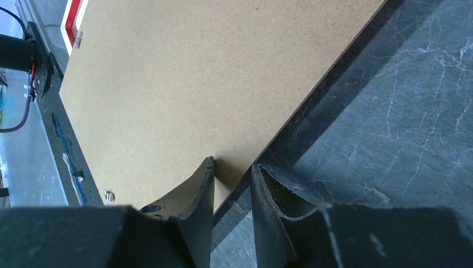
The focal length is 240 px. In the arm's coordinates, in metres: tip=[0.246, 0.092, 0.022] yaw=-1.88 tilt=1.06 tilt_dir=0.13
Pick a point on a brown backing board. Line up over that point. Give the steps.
Brown backing board: pixel (194, 73)
Where the gripper would land: (234, 162)
Offset right in the picture ≈ -0.034 m
Offset up in the picture ≈ 0.061 m
Picture right, in the arm's axes = (cos(yaw), sin(yaw)) = (cos(-1.88), sin(-1.88)) = (-0.304, -0.953)
Picture up, in the arm's axes = (-sin(yaw), cos(yaw)) = (0.953, -0.304)
Move = offset right × picture right + offset up × picture up = -0.034 × (-0.304, -0.953) + 0.061 × (0.953, -0.304) = (0.068, 0.014) m
Goal = tip + move = (0.246, 0.092) + (0.068, 0.014) = (0.314, 0.106) m
Length of the move = √(0.068² + 0.014²) = 0.069 m
Lined up already (within 0.02 m)? 0.069 ≥ 0.02, so no
